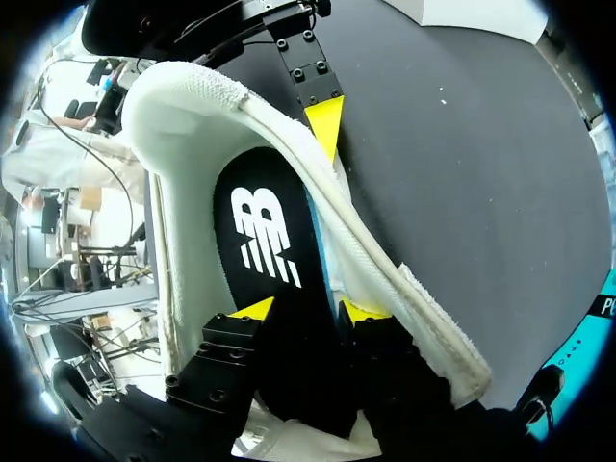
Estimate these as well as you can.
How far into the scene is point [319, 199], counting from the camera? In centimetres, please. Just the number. 7.5
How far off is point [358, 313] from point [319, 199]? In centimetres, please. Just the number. 5.6
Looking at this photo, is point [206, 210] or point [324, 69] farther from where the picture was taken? point [206, 210]
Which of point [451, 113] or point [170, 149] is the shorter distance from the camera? point [170, 149]
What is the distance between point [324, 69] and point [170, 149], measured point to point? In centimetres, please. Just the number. 7.9
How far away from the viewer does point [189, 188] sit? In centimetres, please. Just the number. 8.8
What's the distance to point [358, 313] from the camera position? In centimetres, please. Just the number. 8.8
